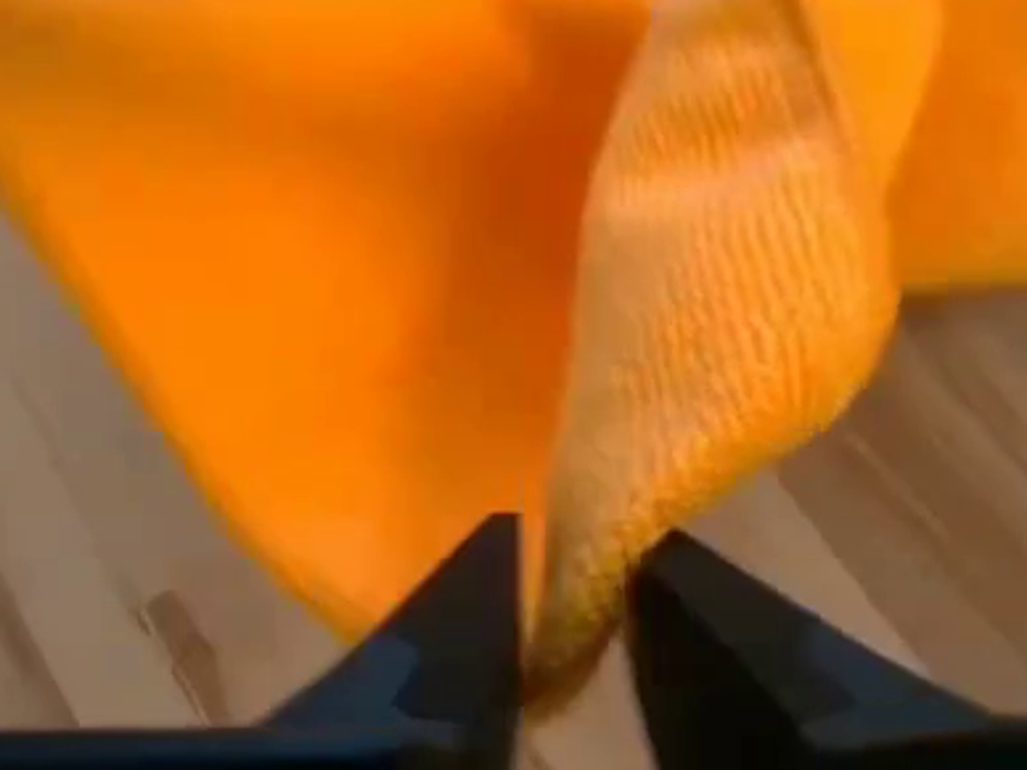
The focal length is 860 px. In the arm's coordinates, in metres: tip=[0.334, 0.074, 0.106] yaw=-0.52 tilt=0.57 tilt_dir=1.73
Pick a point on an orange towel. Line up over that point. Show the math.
Orange towel: at (578, 596)
Going straight down, the gripper lands at: (573, 548)
Error right in the image ≈ 0.006 m
Error up in the image ≈ -0.003 m
Image right, in the arm's axes = (cos(yaw), sin(yaw)) = (cos(-0.52), sin(-0.52)) = (0.868, -0.497)
Image up, in the arm's axes = (-sin(yaw), cos(yaw)) = (0.497, 0.868)
Move = error right * image right + error up * image up = 0.006 * (0.868, -0.497) + (-0.003) * (0.497, 0.868) = (0.004, -0.006) m
Goal = tip + move = (0.334, 0.074) + (0.004, -0.006) = (0.338, 0.068) m
Distance to move = sqrt(0.004^2 + (-0.006)^2) = 0.007 m
Lined up before the move (within 0.02 m)? 0.007 < 0.02, so yes
